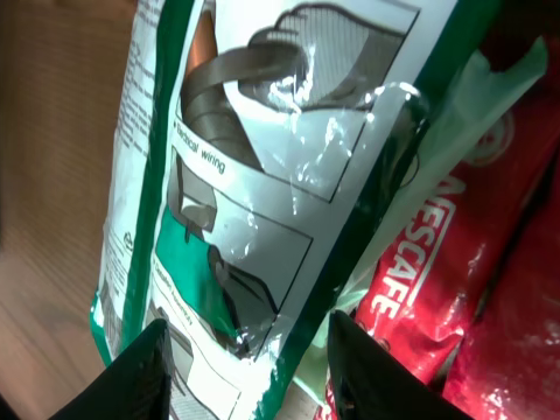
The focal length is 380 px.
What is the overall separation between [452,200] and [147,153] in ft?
0.300

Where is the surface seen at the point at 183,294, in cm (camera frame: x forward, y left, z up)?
(10.6, 2.8, -2.4)

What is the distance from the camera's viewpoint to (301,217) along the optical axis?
7.9 centimetres

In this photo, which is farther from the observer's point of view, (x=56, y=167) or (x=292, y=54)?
(x=56, y=167)

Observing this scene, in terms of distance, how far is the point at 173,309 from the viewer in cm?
11.3

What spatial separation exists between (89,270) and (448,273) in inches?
7.84

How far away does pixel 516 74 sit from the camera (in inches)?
3.03

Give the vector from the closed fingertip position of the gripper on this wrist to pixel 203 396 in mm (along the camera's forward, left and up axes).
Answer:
(14, 12, -20)

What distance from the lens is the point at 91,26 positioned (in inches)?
6.62

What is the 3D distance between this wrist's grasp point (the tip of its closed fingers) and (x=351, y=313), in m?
0.042

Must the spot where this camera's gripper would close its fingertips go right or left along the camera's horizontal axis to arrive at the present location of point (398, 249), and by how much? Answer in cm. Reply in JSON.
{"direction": "right", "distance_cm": 4.2}

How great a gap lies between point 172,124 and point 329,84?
0.163ft

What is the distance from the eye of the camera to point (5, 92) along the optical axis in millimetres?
222

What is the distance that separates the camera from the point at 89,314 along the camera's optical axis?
0.233 metres

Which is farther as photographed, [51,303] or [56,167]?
[51,303]

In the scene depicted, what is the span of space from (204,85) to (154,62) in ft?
0.118

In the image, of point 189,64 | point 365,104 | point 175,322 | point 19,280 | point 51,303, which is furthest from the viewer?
point 19,280

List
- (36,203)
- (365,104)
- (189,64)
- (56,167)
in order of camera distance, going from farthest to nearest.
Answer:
1. (36,203)
2. (56,167)
3. (189,64)
4. (365,104)

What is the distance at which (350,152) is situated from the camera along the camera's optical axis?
71mm

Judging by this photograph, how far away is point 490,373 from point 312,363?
0.153 feet

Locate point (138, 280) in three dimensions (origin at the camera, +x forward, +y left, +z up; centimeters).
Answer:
(14.1, 5.4, -2.7)

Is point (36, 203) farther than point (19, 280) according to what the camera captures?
No

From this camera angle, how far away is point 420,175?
81 millimetres

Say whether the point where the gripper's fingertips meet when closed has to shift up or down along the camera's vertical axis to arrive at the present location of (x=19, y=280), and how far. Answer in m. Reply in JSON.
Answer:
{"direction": "down", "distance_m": 0.021}

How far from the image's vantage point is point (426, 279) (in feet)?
0.337

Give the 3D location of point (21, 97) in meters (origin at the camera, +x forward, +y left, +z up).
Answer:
(0.213, 0.157, 0.069)

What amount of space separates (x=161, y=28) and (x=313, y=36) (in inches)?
2.16
